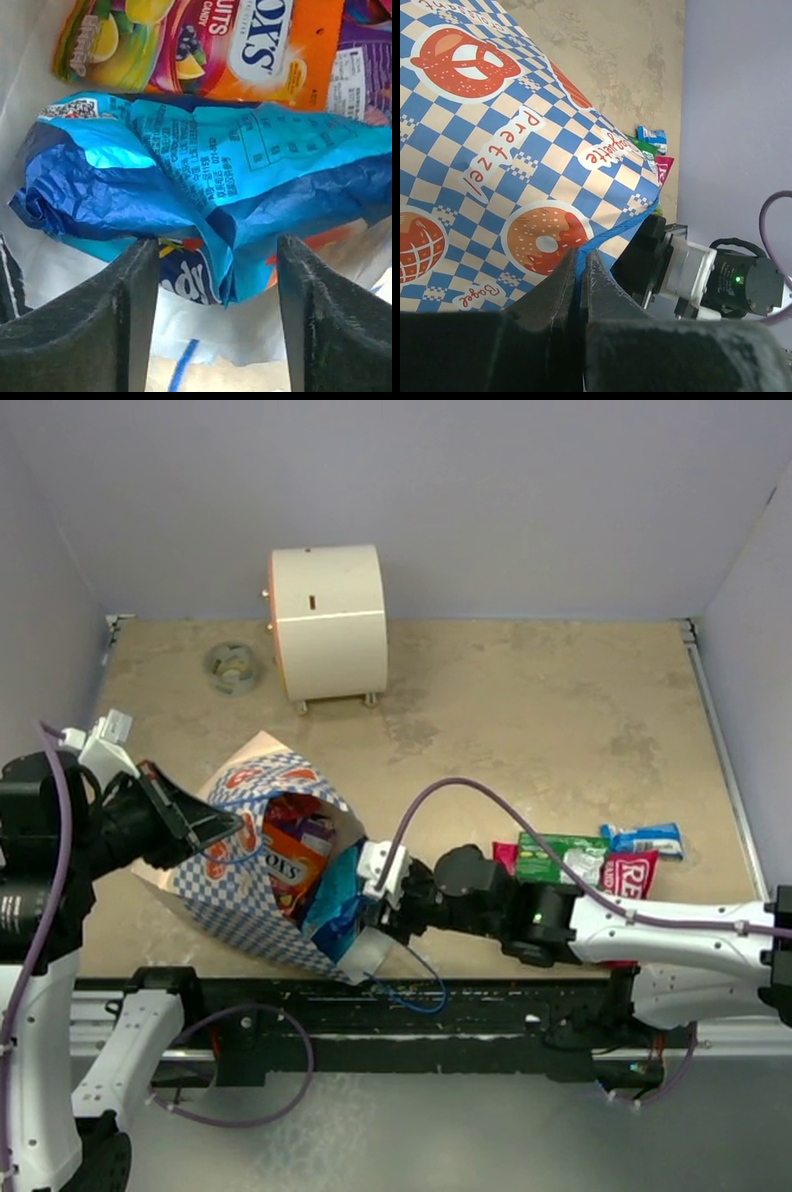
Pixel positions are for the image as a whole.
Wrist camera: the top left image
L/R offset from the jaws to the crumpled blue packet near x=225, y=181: 3 mm right
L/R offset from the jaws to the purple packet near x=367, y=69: 91 mm right
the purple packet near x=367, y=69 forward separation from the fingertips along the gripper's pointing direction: 156 mm
